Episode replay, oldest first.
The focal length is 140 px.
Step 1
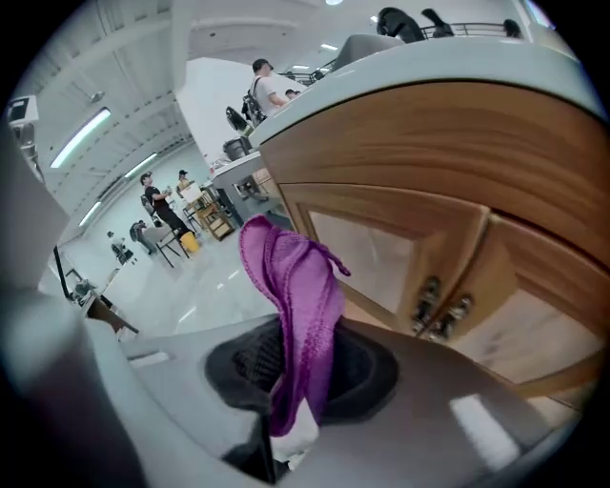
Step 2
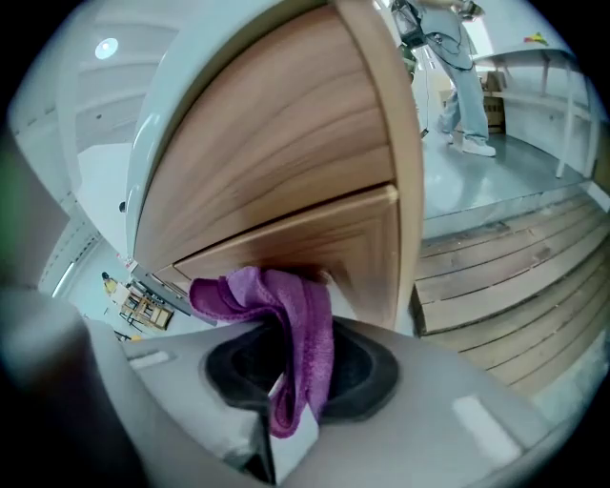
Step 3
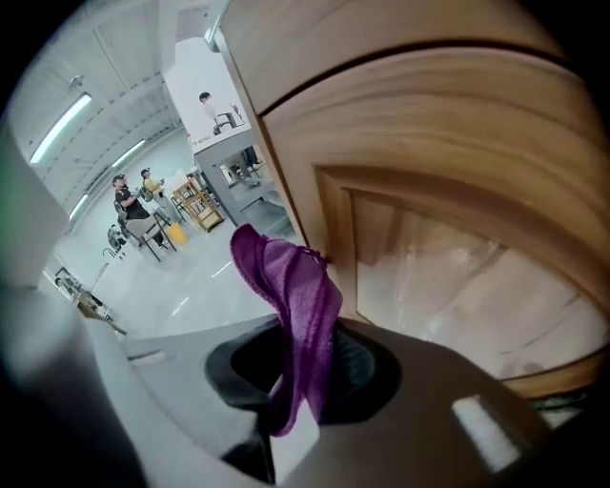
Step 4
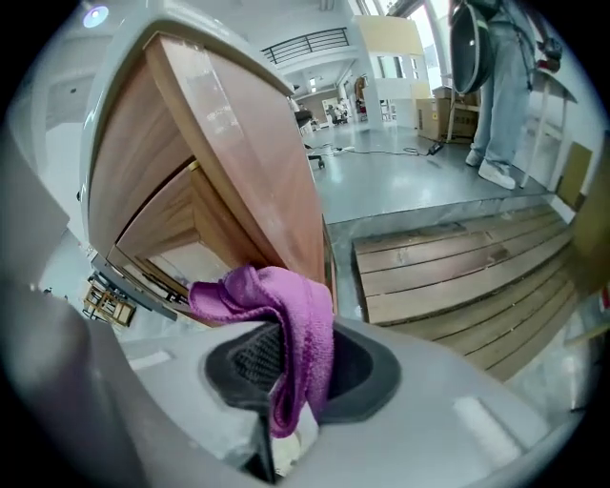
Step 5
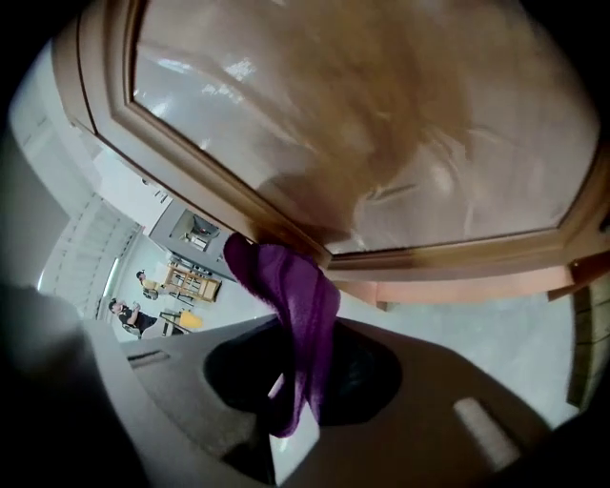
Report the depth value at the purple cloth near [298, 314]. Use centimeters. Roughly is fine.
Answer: 9
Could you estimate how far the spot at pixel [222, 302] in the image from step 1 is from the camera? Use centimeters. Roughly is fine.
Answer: 105
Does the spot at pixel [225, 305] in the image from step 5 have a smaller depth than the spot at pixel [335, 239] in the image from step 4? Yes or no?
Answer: no
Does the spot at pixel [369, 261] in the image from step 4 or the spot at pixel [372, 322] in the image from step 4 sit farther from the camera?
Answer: spot at pixel [369, 261] in the image from step 4
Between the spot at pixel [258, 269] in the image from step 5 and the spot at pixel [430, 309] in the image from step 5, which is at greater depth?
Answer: spot at pixel [430, 309] in the image from step 5
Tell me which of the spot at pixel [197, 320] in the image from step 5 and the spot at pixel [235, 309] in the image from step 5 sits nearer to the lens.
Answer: spot at pixel [235, 309] in the image from step 5
